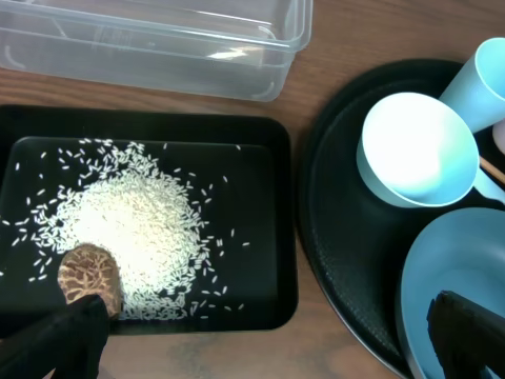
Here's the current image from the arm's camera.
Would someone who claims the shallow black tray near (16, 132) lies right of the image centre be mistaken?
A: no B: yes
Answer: B
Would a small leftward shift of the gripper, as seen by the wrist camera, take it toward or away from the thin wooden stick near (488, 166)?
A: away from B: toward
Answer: A
